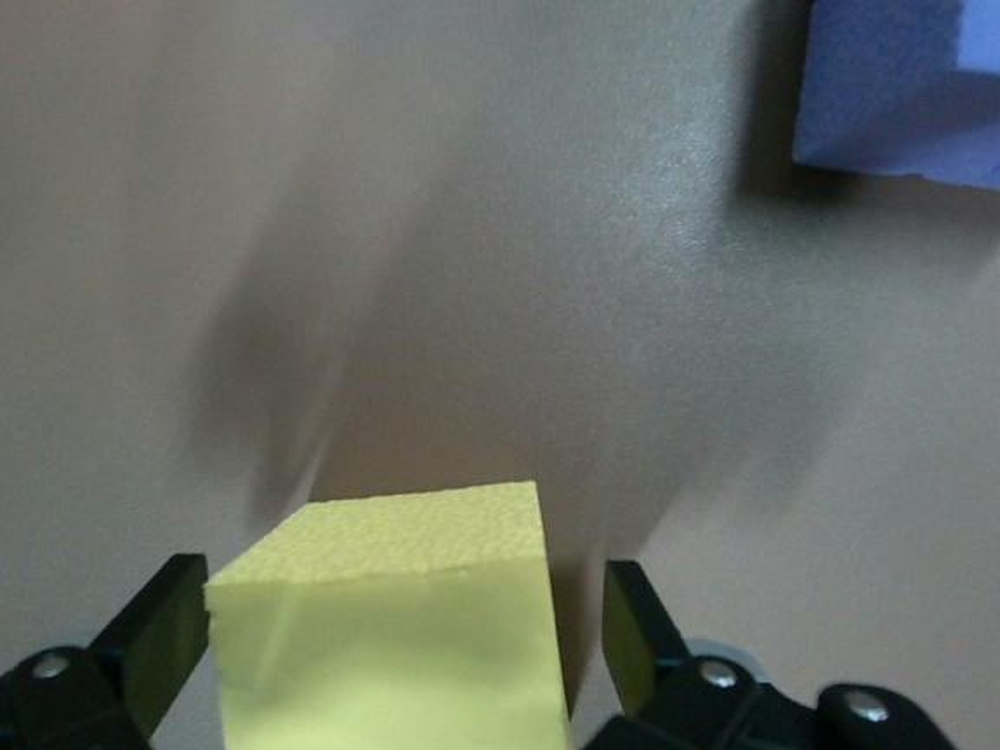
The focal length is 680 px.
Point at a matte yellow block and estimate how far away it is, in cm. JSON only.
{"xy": [384, 624], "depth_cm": 11.3}
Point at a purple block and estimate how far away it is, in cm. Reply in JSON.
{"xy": [901, 73], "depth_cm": 11.9}
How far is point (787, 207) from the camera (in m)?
0.164
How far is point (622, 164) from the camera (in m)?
0.167
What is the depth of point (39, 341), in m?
0.181
